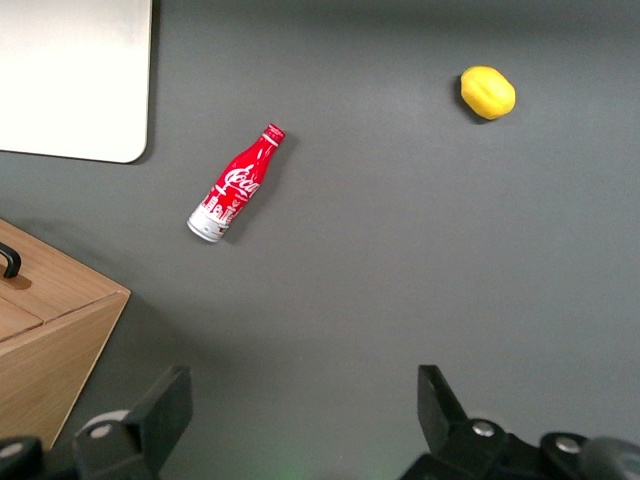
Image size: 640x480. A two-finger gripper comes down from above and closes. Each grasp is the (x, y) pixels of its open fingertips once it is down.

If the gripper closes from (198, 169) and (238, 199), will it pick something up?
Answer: No

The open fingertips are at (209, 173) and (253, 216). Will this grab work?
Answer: Yes

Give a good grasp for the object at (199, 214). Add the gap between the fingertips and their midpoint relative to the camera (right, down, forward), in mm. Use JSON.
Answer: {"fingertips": [[221, 167], [261, 197]], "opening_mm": 71, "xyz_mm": [-119, -83, 552]}

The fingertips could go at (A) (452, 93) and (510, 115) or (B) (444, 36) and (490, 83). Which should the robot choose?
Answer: A

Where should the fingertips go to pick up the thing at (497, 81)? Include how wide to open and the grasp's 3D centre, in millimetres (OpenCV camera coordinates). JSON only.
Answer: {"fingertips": [[479, 64], [486, 125]], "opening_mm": 82, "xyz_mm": [218, -201, 528]}

